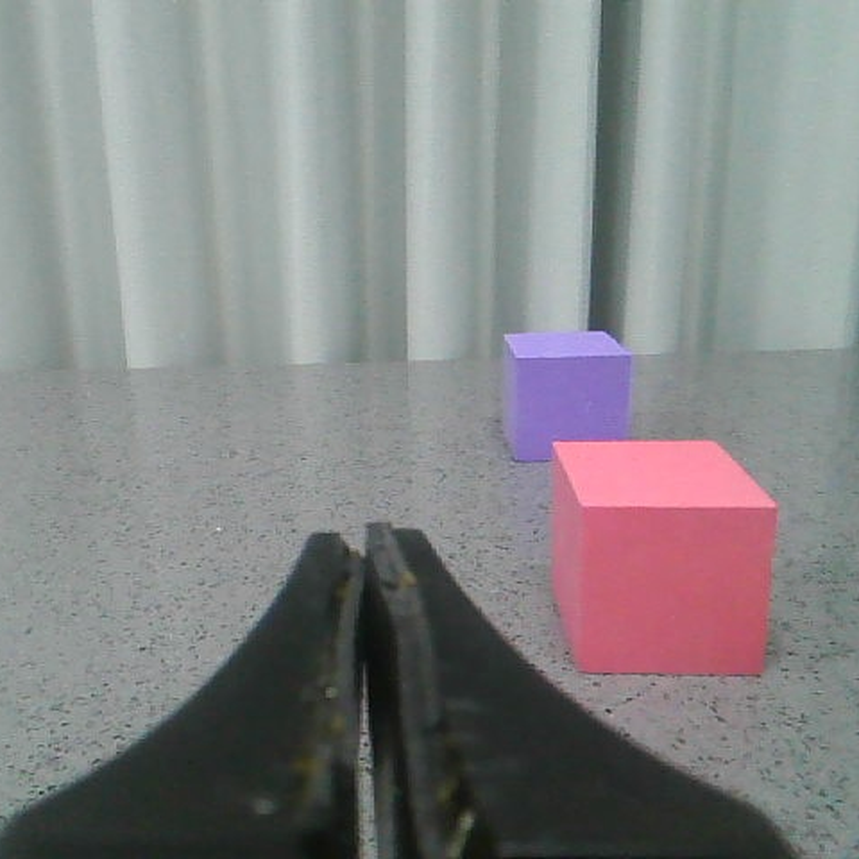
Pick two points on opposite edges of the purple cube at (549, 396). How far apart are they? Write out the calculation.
True span ≈ 6.6 cm
Opposite edges: (505, 396), (629, 396)
Apparent span = 629 − 505 = 124 px
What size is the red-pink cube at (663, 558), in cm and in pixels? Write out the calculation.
True span ≈ 8.2 cm
Opposite edges: (663, 441), (663, 671)
Apparent span = 671 − 441 = 230 px
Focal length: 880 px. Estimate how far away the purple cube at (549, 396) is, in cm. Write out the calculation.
Depth = focal length × true span / apparent span = 880 × 6.6 / 124 = 46.8 cm
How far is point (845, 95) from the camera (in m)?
0.654
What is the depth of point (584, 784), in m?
0.063
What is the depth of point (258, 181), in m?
0.696
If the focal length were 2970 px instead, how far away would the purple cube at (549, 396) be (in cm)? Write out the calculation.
Depth = focal length × true span / apparent span = 2970 × 6.6 / 124 = 158.1 cm
